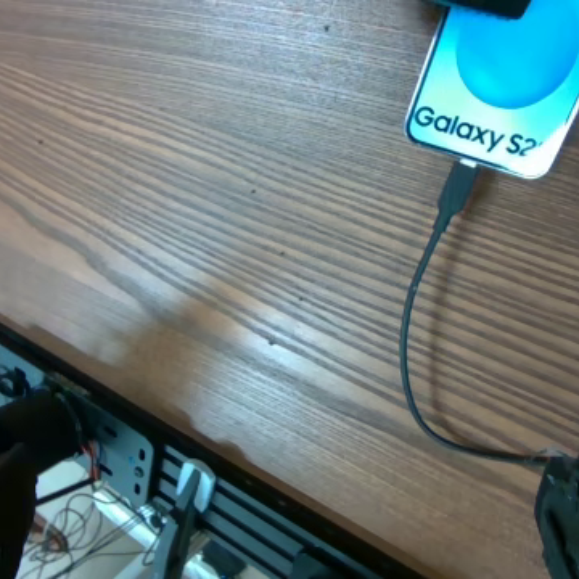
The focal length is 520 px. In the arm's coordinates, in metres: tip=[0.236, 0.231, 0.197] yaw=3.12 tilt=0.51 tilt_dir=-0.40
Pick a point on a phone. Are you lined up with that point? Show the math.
Phone: pixel (509, 71)
Spot straight below the gripper: (472, 268)
Offset right in the image ≈ 0.010 m
Offset up in the image ≈ 0.095 m
Image right, in the arm's axes = (cos(yaw), sin(yaw)) = (cos(3.12), sin(3.12)) = (-1.000, 0.022)
Image up, in the arm's axes = (-sin(yaw), cos(yaw)) = (-0.022, -1.000)
Move = offset right × image right + offset up × image up = 0.010 × (-1.000, 0.022) + 0.095 × (-0.022, -1.000) = (-0.012, -0.095) m
New position = tip + move = (0.236, 0.231) + (-0.012, -0.095) = (0.224, 0.136) m
Length of the move = √((-0.012)² + (-0.095)²) = 0.096 m
Lined up (within 0.02 m)? 0.096 ≥ 0.02, so no
